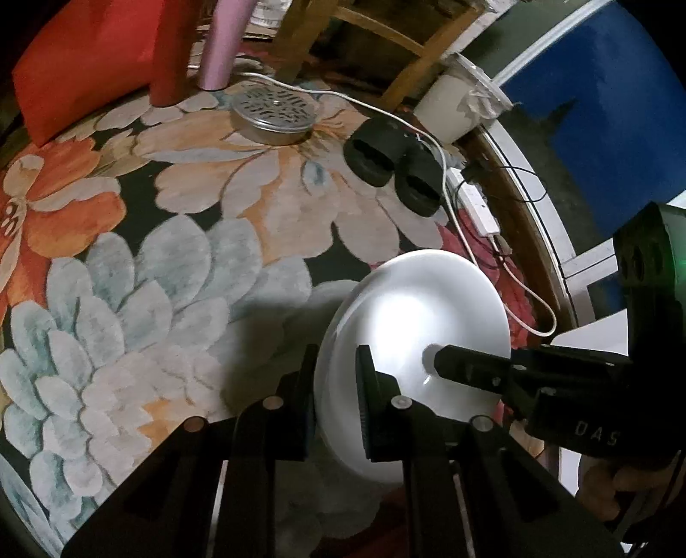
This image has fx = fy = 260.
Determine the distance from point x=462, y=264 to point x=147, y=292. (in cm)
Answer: 26.0 cm
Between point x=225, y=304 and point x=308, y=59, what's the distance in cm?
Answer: Estimated: 68.7 cm.
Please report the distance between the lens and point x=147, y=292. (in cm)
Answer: 20.4 cm or so.
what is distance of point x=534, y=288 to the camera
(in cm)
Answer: Roughly 58.4 cm.
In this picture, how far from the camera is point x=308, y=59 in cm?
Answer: The camera is 51.4 cm from point x=308, y=59.
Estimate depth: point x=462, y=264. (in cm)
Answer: Its depth is about 11.3 cm.
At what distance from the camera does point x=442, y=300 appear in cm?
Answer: Somewhere near 13.5 cm.
